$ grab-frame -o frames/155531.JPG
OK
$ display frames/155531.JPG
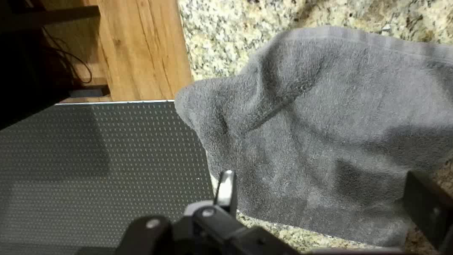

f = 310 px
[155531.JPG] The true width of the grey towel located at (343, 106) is 14.2 in.
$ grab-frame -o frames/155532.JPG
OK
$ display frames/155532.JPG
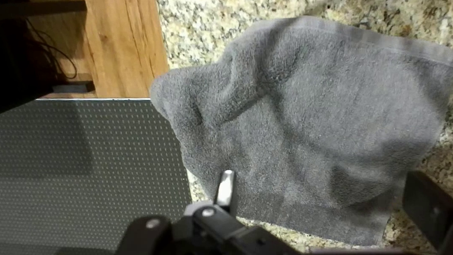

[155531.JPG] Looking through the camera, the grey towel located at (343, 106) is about 14.6 in away.
